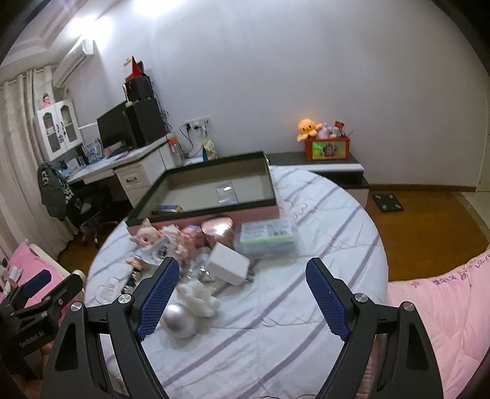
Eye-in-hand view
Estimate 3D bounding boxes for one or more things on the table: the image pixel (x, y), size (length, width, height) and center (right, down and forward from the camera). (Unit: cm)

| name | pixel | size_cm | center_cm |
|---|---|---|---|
| white plush toy | [197, 297] | [3.8, 3.8, 4.3] | [-4.8, 11.2, 18.7] |
| white box | [224, 263] | [4.2, 3.7, 3.9] | [-1.8, 8.4, 22.6] |

